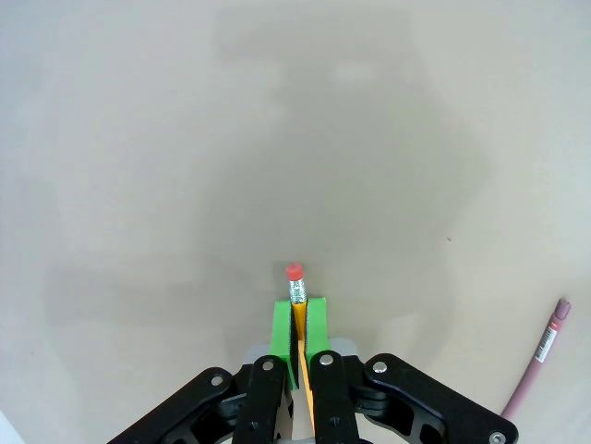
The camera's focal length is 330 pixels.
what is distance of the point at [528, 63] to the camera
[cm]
The range from the camera to the point at [528, 63] is 11.3 cm.
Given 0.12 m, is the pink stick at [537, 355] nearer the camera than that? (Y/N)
N
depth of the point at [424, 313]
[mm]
The z-distance from the camera to the point at [424, 313] is 160 mm.
